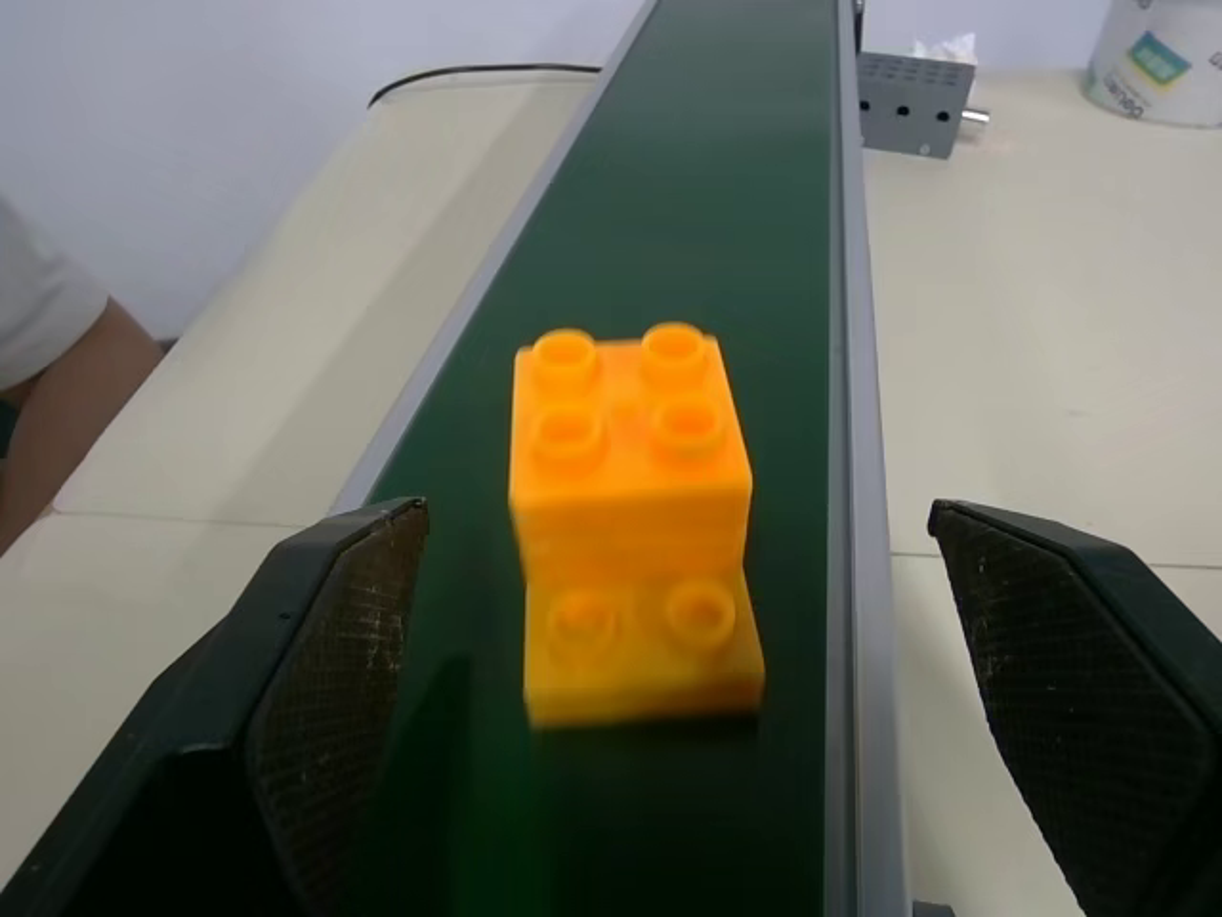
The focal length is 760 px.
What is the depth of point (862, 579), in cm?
10.9
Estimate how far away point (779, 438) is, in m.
0.129
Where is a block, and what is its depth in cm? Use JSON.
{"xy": [631, 516], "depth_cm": 9.2}
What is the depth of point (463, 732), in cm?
9.4
